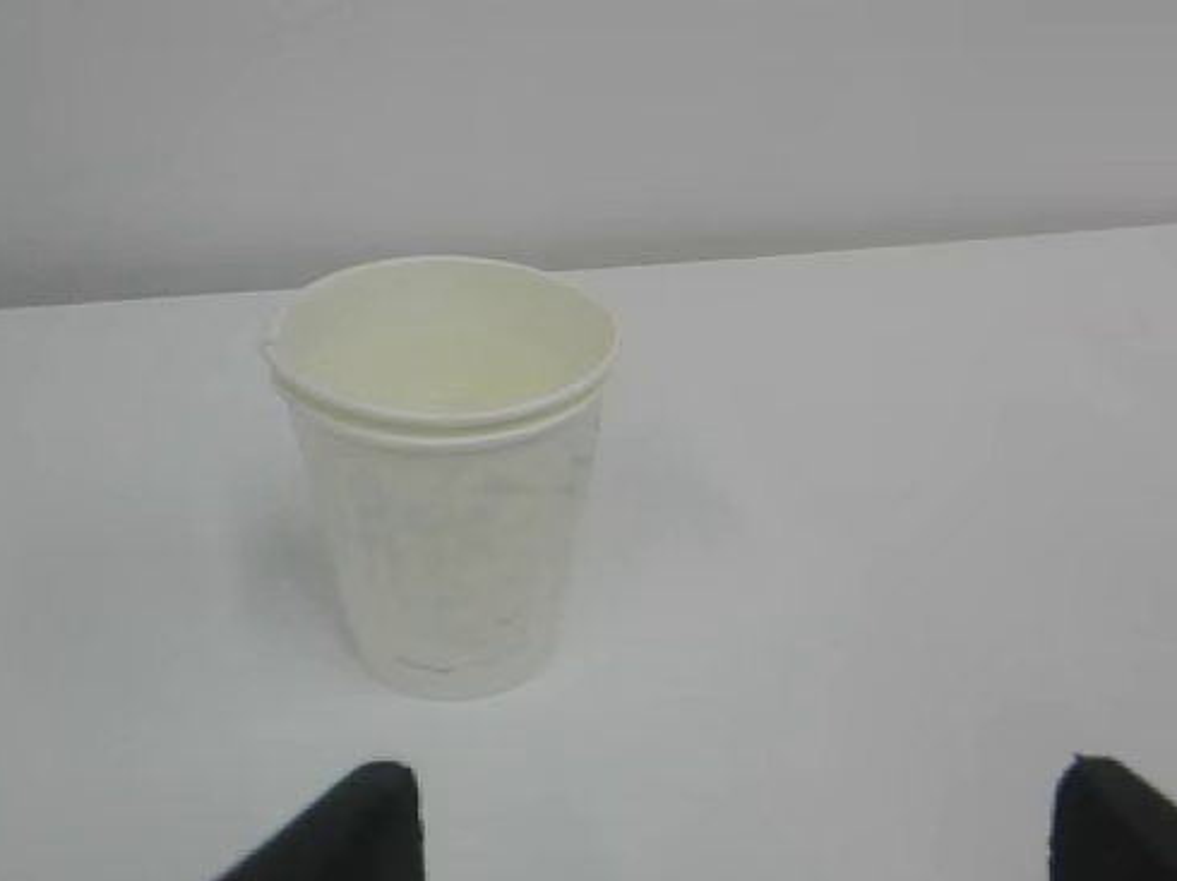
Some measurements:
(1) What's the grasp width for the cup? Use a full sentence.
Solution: Measured across, the cup comes to 6.5 centimetres.
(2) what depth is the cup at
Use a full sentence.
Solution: The depth of the cup is 23.4 centimetres.
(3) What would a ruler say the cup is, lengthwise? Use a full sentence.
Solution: Judging from the image, the cup is about 10.1 centimetres long.
